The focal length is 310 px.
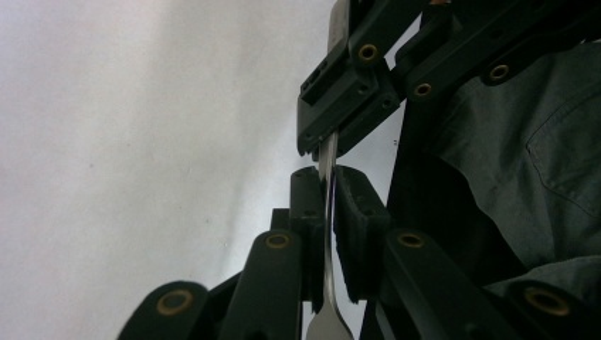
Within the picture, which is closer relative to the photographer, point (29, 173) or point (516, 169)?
point (29, 173)

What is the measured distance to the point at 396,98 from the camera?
4.03 inches

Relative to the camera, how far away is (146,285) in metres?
0.136

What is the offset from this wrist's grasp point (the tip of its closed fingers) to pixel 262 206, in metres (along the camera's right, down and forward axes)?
(-0.028, 0.010, 0.037)

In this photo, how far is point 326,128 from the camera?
93 millimetres

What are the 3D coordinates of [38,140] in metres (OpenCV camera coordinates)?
(-0.113, -0.013, 0.131)

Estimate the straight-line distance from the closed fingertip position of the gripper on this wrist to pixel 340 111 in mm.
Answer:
35

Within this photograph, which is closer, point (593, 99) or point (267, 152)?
point (267, 152)

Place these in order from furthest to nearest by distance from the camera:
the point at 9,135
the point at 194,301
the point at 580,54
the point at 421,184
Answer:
the point at 580,54, the point at 421,184, the point at 9,135, the point at 194,301

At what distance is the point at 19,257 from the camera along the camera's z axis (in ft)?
0.414

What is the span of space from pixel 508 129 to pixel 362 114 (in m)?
0.189

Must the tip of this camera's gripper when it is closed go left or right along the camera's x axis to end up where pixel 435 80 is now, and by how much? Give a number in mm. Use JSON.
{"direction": "right", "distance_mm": 30}

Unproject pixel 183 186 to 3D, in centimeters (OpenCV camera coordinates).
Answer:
(-5.5, 0.7, 14.3)

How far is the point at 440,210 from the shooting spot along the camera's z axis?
0.696 feet

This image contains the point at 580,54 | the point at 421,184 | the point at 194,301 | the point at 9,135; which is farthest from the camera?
the point at 580,54

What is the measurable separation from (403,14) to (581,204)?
8.92 inches

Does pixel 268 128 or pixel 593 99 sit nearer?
pixel 268 128

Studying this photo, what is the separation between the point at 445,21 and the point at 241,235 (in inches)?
4.65

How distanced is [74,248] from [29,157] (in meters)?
0.043

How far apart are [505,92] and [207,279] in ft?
0.795

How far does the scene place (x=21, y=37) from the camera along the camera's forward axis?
134 mm

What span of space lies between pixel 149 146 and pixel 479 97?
22.5 cm

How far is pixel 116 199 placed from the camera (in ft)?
0.448

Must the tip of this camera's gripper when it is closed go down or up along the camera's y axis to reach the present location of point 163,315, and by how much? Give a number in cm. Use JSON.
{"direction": "down", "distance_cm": 1.6}

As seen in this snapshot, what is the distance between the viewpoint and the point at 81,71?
0.138 m

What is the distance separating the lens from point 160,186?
141mm

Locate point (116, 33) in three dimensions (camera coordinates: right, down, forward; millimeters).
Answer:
(-86, -64, 143)
